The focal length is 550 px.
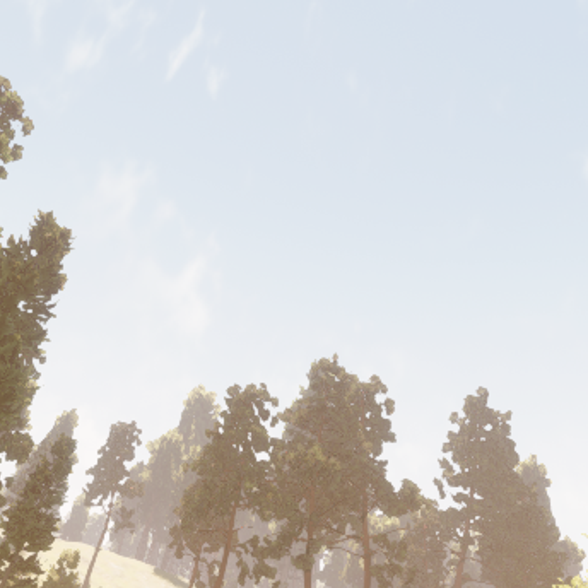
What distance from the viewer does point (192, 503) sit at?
54698mm

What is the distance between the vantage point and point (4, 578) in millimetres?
38812

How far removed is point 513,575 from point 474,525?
1315 cm

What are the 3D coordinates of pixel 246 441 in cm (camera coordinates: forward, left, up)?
(5415, 497, -1517)

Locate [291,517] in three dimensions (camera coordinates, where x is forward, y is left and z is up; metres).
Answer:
(51.89, 0.47, -21.78)

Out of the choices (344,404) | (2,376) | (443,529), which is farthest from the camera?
(443,529)

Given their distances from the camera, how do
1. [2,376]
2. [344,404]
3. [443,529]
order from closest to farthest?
[2,376]
[344,404]
[443,529]

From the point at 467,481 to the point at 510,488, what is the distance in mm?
6481

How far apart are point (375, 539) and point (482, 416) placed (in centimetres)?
2928

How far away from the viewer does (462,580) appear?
237 ft

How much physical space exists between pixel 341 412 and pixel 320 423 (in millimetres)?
3005

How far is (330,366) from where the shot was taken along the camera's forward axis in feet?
214

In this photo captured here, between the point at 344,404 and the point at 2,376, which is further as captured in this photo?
the point at 344,404

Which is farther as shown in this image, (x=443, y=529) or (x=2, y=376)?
(x=443, y=529)

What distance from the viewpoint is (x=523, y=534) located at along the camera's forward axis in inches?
2658

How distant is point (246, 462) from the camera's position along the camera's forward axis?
179 feet

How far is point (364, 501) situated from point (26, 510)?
3676 cm

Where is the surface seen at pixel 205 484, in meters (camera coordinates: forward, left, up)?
(51.19, 8.69, -18.64)

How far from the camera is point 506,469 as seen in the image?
247ft

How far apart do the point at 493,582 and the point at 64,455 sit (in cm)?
5600

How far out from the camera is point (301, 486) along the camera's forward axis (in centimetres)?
5752

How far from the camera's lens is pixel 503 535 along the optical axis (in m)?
70.2
